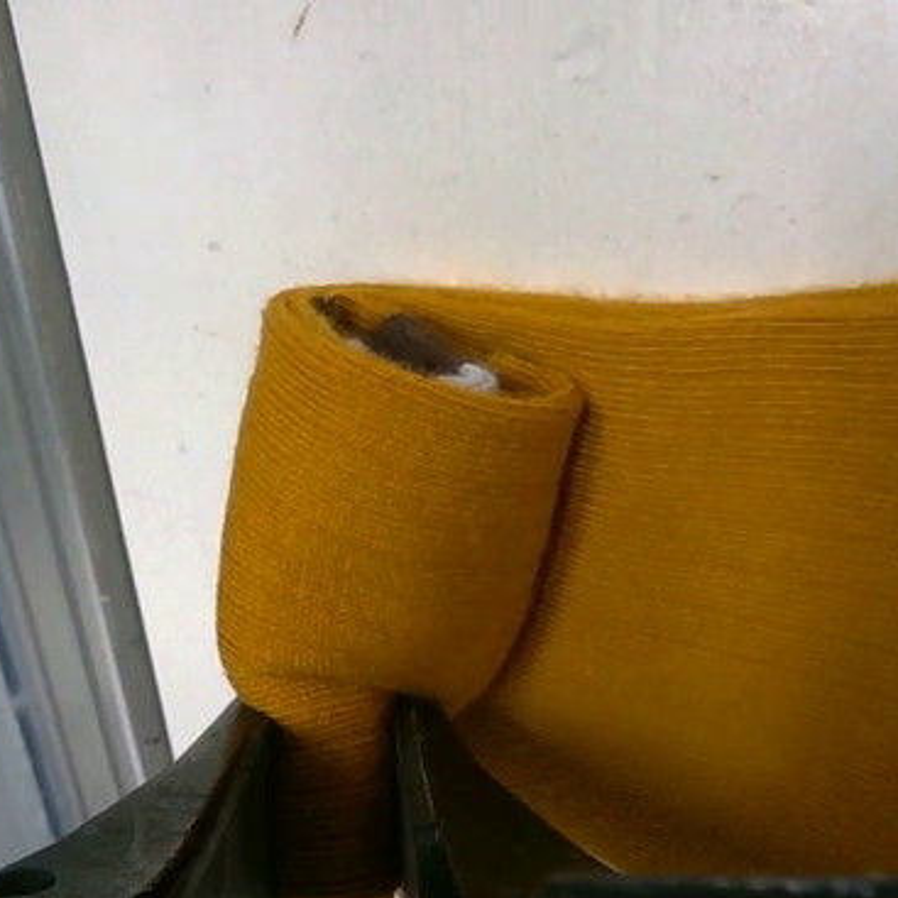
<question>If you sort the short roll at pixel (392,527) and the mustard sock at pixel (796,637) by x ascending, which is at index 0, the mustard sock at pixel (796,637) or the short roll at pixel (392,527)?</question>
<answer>the short roll</answer>
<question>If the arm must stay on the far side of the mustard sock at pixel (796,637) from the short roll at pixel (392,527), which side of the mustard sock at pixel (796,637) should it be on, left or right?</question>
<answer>right</answer>
